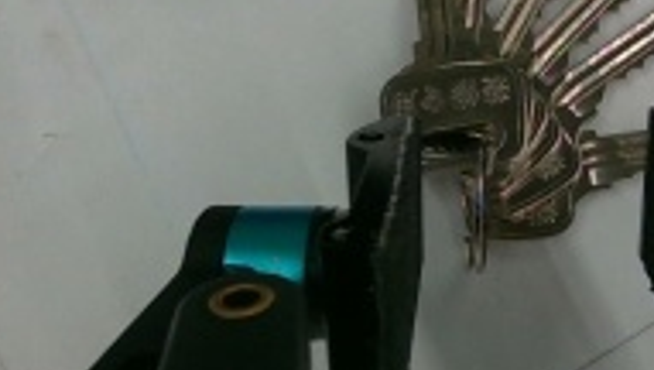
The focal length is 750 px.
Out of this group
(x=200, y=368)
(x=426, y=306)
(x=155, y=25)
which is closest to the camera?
(x=200, y=368)

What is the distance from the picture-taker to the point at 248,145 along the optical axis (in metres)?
0.14

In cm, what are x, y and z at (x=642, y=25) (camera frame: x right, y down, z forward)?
(5.5, -2.8, 12.2)

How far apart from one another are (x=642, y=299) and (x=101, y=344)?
0.09 metres

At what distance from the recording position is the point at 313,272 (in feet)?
0.26

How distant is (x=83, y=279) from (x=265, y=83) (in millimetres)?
46

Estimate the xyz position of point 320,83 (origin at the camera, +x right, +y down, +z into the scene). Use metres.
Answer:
(-0.001, -0.018, 0.136)

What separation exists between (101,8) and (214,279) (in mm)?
92

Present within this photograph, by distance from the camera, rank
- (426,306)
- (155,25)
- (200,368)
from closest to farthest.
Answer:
(200,368), (426,306), (155,25)

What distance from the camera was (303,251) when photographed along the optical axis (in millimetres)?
79

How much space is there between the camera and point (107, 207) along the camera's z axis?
14.1cm

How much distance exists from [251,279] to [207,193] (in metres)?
0.07

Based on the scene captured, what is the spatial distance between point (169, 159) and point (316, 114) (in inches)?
1.09

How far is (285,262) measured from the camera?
78mm

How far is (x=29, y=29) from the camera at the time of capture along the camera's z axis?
0.498ft

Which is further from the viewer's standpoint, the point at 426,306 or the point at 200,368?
the point at 426,306

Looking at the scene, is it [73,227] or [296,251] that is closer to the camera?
[296,251]

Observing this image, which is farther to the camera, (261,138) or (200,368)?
(261,138)

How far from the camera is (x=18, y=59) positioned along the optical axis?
15.1 centimetres

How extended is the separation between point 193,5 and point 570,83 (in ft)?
0.23

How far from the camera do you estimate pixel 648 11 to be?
4.86 inches

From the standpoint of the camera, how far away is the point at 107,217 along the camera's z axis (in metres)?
0.14

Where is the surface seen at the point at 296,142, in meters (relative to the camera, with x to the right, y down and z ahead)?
(-0.005, -0.008, 0.135)
